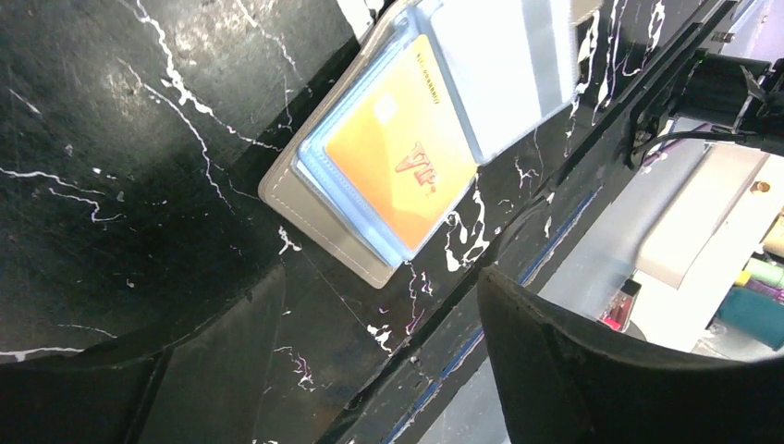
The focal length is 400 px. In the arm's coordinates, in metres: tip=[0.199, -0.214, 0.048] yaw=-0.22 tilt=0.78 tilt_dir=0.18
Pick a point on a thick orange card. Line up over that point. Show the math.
Thick orange card: at (398, 150)
Spot straight below the gripper: (339, 244)
Error right in the picture ≈ 0.028 m
Error up in the picture ≈ 0.035 m
Picture right, in the arm's axes = (cos(yaw), sin(yaw)) = (cos(-0.22), sin(-0.22)) = (0.976, -0.218)
Picture up, in the arm's axes = (-sin(yaw), cos(yaw)) = (0.218, 0.976)
Move = error right · picture right + error up · picture up = 0.028 · (0.976, -0.218) + 0.035 · (0.218, 0.976) = (0.035, 0.028) m
New position = tip + move = (0.199, -0.214) + (0.035, 0.028) = (0.234, -0.186) m
Length of the move = √(0.035² + 0.028²) = 0.045 m
Lined up before the move (within 0.02 m)? 0.045 ≥ 0.02, so no
